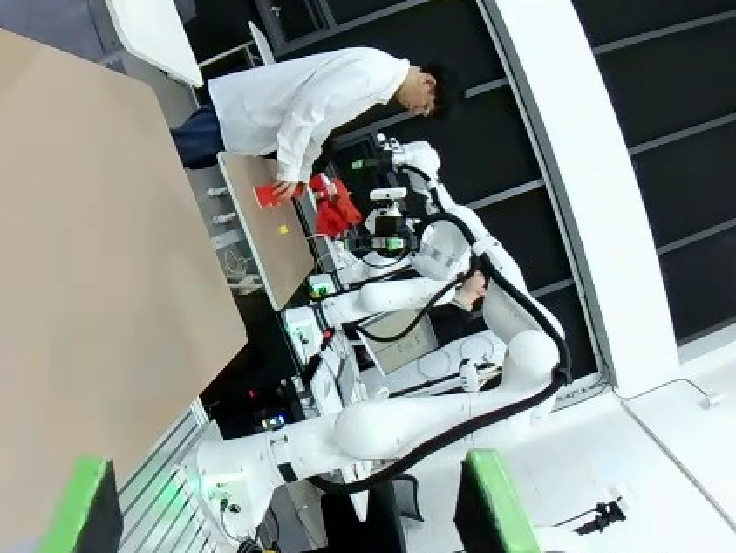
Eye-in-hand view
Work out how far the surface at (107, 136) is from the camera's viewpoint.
Approximately 0.93 m.
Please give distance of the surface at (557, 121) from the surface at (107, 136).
Approximately 3.81 m.
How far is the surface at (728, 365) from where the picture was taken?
Approximately 4.17 m.
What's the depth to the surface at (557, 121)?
Approximately 4.22 m.
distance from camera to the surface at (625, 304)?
Approximately 4.44 m.
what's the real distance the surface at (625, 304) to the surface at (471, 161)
Approximately 1.54 m.
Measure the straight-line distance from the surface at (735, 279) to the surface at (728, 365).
Approximately 0.71 m.
